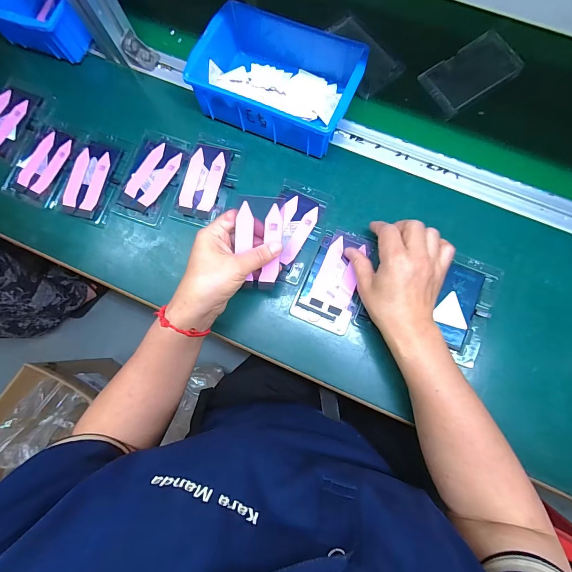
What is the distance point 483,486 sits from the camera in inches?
11.06

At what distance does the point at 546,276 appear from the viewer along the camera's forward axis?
388 mm

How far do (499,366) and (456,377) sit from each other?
0.105 m

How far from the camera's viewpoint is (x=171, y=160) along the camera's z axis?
0.422 metres

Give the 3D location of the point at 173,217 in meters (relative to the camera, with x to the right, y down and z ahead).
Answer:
(-0.150, -0.092, 0.417)

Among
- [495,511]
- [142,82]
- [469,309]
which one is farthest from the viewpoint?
[142,82]

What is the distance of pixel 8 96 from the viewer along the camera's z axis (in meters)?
0.450

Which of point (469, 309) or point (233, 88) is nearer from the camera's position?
point (469, 309)

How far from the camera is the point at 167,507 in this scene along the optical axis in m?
0.187

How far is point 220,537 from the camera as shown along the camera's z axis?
179mm

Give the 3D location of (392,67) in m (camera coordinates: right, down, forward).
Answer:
(0.149, -0.306, 0.435)

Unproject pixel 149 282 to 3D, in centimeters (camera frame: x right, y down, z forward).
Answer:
(-18.1, -0.5, 41.2)

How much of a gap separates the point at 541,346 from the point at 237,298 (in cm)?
37.1

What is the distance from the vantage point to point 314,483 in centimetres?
23.7

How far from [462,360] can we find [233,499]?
30.2cm

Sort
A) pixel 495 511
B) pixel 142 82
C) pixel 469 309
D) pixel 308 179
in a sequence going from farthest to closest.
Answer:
1. pixel 142 82
2. pixel 308 179
3. pixel 469 309
4. pixel 495 511

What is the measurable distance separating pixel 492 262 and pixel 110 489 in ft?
1.461

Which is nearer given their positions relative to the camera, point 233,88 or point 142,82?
point 233,88

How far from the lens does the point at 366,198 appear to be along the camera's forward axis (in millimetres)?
410

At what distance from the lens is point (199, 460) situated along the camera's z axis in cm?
22.7

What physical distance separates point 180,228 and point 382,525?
379mm

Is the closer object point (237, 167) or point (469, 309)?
point (469, 309)

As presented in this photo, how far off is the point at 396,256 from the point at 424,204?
0.469 ft
